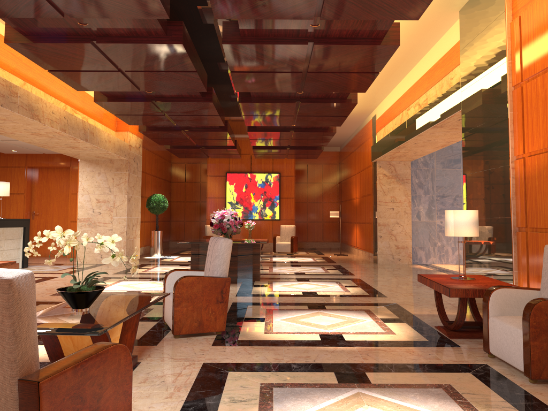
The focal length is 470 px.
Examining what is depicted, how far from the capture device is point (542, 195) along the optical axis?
4794 millimetres

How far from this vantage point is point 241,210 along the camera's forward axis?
1722 centimetres

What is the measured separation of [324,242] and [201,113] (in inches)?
437

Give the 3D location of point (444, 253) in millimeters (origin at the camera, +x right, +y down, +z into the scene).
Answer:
(4545, 1797, 12643)

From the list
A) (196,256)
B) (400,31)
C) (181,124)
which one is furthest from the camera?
(181,124)

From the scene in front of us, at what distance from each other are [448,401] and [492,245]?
10.5 feet

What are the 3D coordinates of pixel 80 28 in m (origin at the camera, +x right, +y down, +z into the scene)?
(-2.27, -1.85, 5.55)

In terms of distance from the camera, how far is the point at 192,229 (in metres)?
19.4

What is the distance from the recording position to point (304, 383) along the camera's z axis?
11.0 feet

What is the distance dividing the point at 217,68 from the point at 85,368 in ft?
26.8

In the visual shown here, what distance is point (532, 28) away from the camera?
5.00 m

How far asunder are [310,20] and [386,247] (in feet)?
27.6

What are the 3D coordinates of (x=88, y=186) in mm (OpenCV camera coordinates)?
(-4940, -1, 12597)

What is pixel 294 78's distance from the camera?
713cm

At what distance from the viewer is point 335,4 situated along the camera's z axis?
468 centimetres

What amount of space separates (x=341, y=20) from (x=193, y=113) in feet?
16.0

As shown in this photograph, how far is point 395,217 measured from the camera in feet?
41.2

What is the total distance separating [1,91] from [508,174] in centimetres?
678

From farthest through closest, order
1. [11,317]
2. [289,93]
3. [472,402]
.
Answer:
[289,93] > [472,402] > [11,317]

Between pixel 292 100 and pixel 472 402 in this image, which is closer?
pixel 472 402

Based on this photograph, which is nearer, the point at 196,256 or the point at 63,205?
the point at 196,256

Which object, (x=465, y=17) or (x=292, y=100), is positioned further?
(x=292, y=100)

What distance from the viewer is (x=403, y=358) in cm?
398
